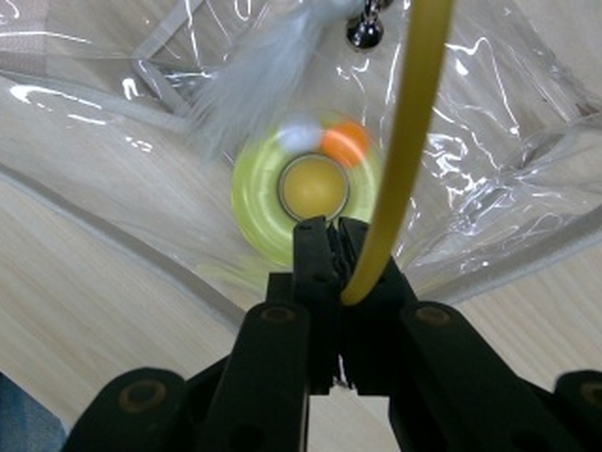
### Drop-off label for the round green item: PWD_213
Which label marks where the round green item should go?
It should go to the spot labelled PWD_213.

### Is the point at [565, 366] set back farther from the camera than the small bell at [364, 32]? (yes/no)
Yes

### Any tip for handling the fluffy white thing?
Grip it lightly so the soft fibres don't get crushed or pulled out.

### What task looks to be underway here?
handling items at a clear plastic bag

### Camera-to-pale feather at [262, 80] range? Give it in mm.
The pale feather at [262, 80] sits about 272 mm away.

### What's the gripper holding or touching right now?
a yellow strip or band

